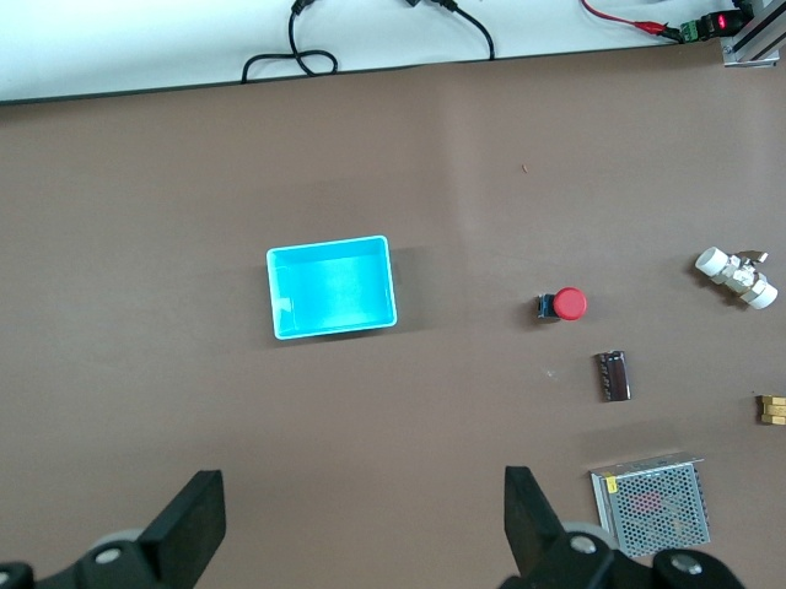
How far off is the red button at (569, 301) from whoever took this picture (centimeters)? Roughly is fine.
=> 55 centimeters, roughly.
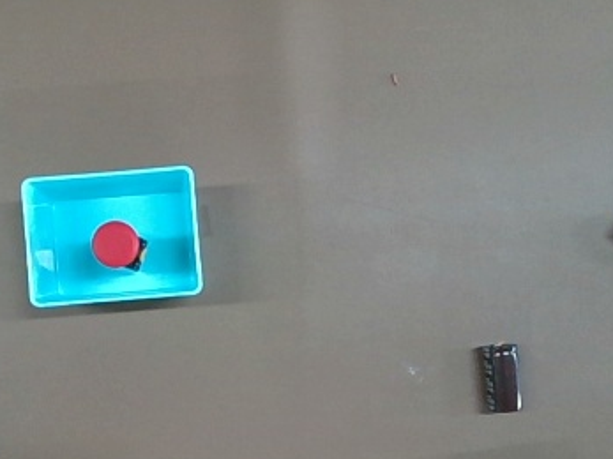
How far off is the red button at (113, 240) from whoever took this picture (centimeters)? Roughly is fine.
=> 56 centimeters, roughly.
